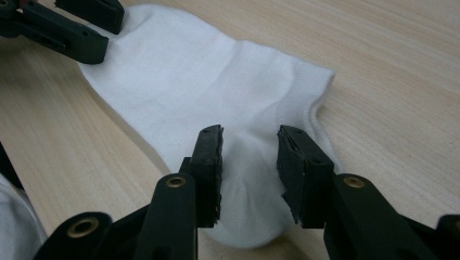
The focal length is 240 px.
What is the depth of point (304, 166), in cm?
7.0
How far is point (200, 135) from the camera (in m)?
0.09
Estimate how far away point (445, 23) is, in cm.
13.1
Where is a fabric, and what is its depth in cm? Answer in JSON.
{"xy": [184, 79], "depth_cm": 13.7}
